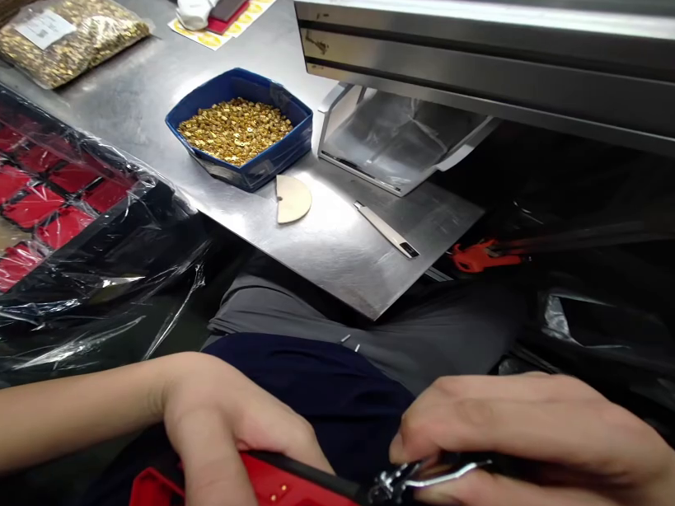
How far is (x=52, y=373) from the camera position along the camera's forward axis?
29.5 cm

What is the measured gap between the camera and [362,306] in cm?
38.6

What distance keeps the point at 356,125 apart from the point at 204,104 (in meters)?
0.23

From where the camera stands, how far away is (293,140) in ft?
1.13

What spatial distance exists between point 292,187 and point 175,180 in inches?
7.69

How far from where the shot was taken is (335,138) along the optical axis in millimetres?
394

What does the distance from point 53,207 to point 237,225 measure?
0.34m

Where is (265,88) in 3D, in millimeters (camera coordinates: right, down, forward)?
(-101, -307, 339)

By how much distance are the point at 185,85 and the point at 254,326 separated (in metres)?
0.54

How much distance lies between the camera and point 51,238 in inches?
13.65

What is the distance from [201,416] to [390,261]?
0.34 metres

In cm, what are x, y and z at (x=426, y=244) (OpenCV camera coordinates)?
(13.3, -1.8, 41.9)

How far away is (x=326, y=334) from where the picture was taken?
393 mm

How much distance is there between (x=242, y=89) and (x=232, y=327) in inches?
18.57

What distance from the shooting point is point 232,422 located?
0.399ft

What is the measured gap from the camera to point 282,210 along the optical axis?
0.38 meters

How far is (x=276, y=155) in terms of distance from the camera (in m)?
0.34

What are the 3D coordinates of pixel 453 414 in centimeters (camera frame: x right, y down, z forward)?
(4.7, 9.0, 11.8)
